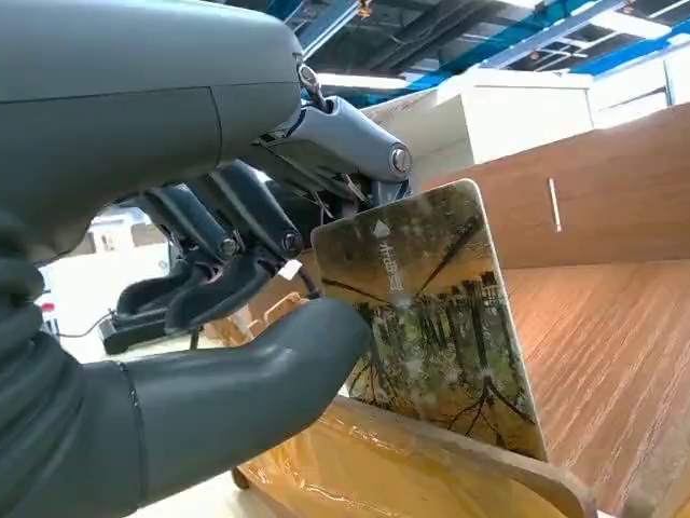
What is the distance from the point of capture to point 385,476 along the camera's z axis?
0.11 metres

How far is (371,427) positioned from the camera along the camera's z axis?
0.11m

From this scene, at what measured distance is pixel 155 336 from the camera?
84.0 cm

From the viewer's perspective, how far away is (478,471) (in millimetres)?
83

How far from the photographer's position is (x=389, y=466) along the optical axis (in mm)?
108

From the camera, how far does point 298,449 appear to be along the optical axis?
0.502 ft

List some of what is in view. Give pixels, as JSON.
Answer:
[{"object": "card", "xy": [432, 317]}]

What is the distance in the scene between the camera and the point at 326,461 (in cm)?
13.6
